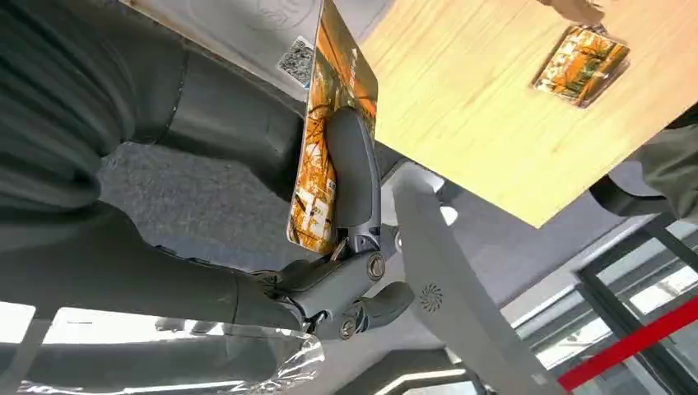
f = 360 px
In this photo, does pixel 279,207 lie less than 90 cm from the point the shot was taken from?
No.
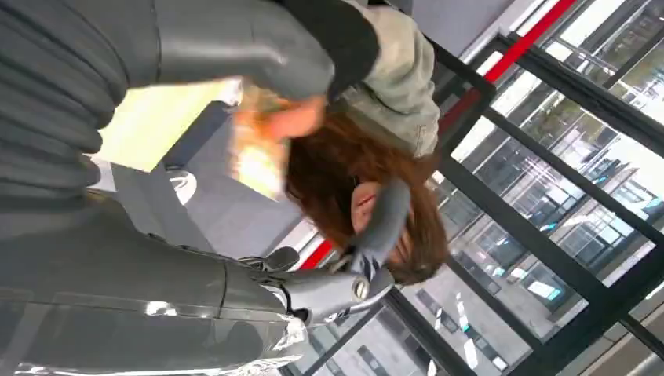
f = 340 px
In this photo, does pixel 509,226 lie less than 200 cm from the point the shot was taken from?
No.
